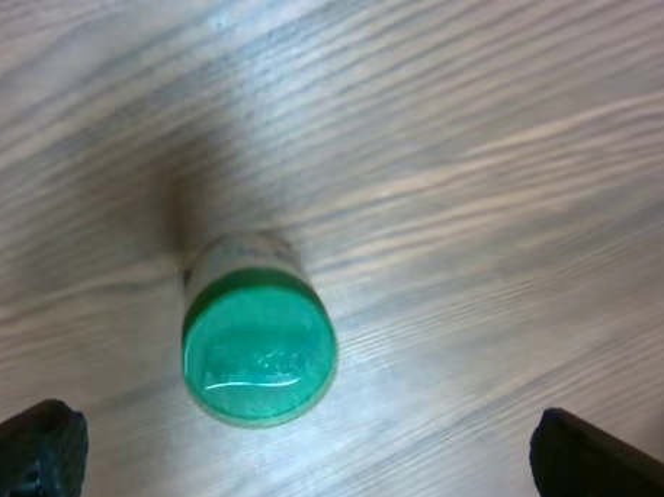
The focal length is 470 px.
camera to the green lid distance pls
Answer:
about 19.3 cm
In this image, is the green lid narrower than 11 cm?
Answer:
yes
